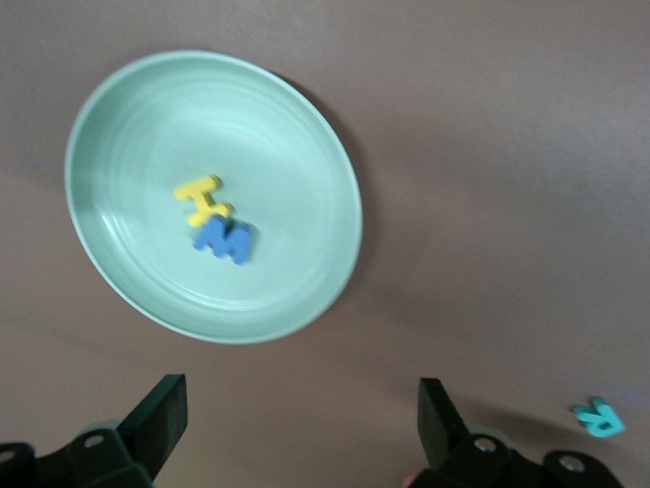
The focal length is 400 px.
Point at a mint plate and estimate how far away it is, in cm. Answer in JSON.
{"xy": [305, 153], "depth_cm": 25.6}
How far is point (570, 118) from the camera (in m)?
0.240
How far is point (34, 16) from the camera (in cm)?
24.6
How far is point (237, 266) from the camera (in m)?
0.297
